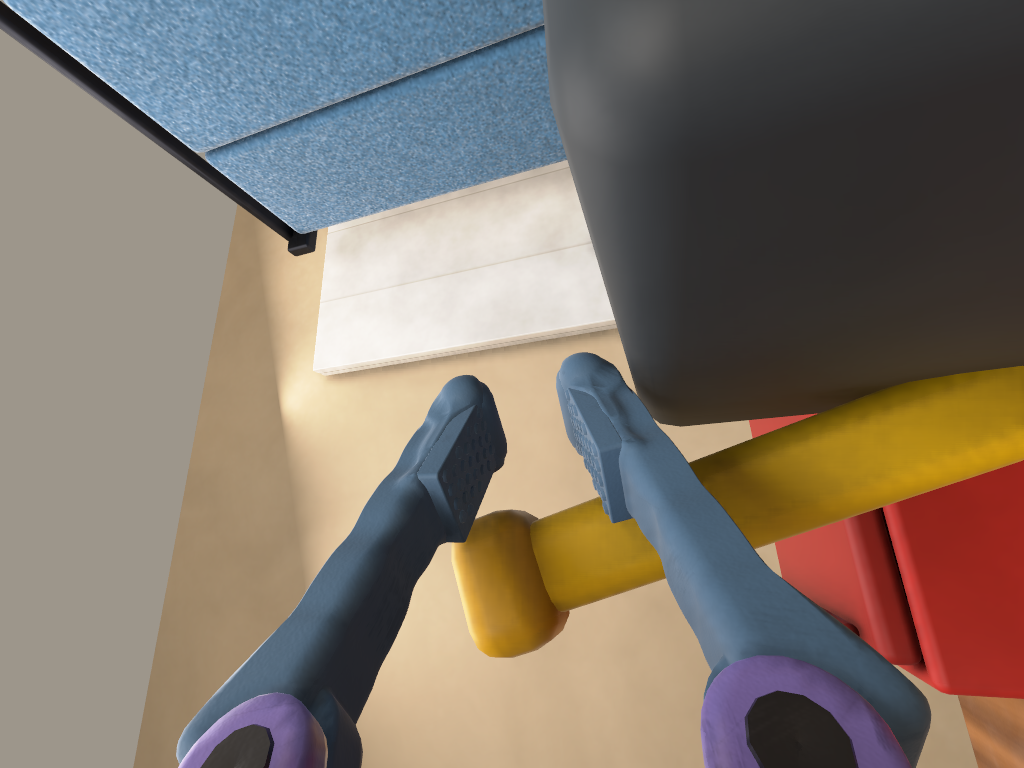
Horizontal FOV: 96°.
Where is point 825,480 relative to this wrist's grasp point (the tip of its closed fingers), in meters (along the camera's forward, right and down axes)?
(-0.032, 0.065, 0.015)

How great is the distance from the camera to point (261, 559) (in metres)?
1.384

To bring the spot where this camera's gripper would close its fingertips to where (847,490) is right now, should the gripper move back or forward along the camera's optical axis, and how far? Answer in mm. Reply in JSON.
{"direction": "back", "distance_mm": 34}

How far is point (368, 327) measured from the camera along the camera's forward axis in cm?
142.8

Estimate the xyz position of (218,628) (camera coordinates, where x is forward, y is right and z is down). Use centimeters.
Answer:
(136.4, -87.1, 72.6)

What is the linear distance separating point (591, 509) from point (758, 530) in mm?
38

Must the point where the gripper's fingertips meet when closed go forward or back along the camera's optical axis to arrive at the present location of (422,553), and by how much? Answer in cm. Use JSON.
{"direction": "back", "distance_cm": 3.6}

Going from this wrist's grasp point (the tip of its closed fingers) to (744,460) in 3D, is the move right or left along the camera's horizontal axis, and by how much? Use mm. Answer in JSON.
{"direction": "right", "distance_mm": 50}

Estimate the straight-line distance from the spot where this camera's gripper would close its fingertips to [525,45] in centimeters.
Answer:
97.4

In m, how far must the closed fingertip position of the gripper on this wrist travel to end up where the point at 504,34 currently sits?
0.961

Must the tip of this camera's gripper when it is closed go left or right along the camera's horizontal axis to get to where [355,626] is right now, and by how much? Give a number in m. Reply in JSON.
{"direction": "left", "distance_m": 0.032}

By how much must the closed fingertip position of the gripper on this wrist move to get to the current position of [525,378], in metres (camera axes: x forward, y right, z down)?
(1.135, 0.032, -0.022)

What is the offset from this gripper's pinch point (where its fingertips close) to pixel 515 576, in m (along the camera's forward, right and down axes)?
(-0.020, -0.005, 0.041)

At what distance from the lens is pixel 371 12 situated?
0.800m

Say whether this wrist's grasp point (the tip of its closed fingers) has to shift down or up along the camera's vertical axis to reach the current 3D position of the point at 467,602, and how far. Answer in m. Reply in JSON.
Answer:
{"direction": "down", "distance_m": 0.049}

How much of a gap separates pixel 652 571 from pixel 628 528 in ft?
0.036

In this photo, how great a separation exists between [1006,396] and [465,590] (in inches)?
5.07

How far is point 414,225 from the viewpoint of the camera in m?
1.487

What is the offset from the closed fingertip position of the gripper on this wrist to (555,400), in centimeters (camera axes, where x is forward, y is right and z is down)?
(108.8, 11.0, 3.7)

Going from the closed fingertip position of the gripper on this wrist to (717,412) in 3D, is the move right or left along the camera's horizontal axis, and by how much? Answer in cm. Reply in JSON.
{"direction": "right", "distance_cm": 5.2}
